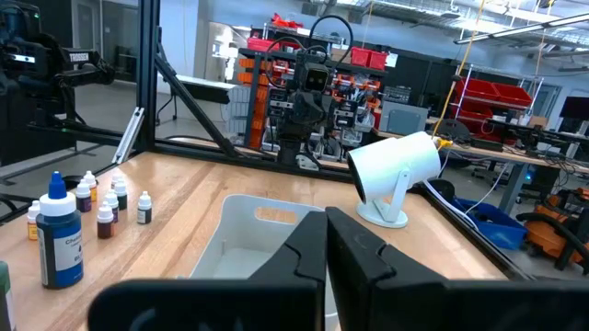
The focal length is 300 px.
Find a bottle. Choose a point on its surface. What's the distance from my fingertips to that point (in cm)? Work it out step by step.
Where the fingertips would meet: pixel (324, 217), depth ≈ 10.9 cm
Bottle: pixel (60, 217), depth ≈ 28.1 cm
Ahead = object depth − fingertip depth = 28.1 − 10.9 = 17.2 cm
Right of the fingertips ≈ -23.5 cm
Down from the fingertips ≈ 2.9 cm
Straight-line distance = √(ahead² + right² + down²) = √(17.2² + (-23.5)² + 2.9²) = 29.3 cm
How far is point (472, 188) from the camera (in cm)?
350.9
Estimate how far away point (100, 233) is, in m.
0.388
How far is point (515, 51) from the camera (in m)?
4.614
